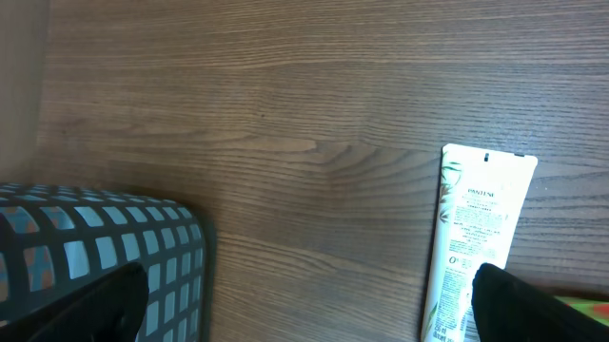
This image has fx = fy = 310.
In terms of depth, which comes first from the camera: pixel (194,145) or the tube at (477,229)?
tube at (477,229)
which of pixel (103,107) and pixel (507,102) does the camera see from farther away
pixel (103,107)
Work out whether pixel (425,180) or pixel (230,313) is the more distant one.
pixel (230,313)
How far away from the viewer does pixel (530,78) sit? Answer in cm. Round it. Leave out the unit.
28
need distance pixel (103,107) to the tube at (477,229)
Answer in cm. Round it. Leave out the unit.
51
